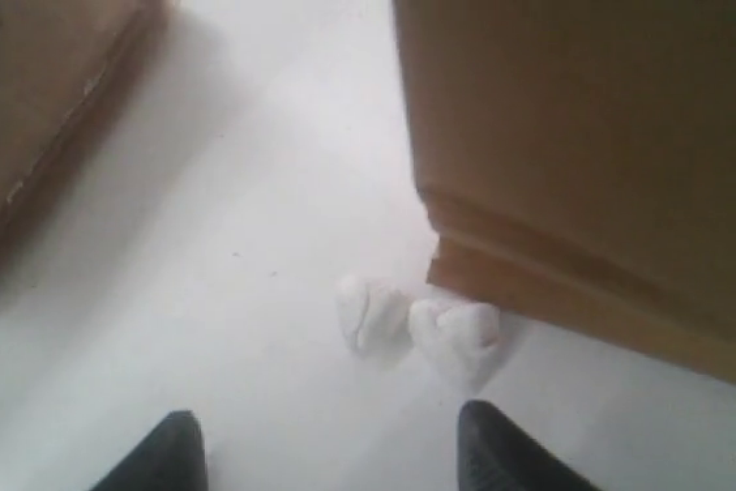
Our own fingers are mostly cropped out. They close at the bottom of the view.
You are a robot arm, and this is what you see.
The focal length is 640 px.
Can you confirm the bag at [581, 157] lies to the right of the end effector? yes
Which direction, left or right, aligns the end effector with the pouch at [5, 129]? left
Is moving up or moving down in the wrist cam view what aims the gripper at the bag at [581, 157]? up
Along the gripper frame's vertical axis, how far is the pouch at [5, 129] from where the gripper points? 51 millimetres up
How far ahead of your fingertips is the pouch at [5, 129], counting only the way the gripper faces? 86 millimetres
